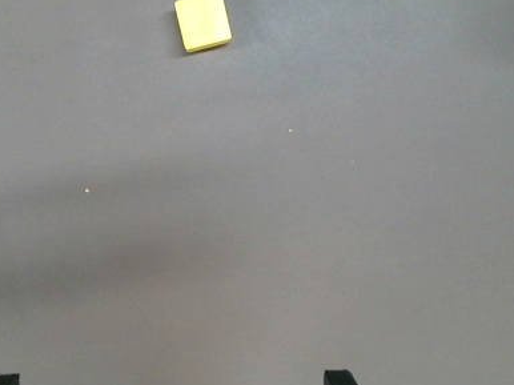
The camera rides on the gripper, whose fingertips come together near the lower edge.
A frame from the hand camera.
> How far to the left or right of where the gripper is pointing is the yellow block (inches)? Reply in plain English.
Best guess: 0.4 inches to the right.
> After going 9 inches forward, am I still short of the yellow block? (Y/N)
Y
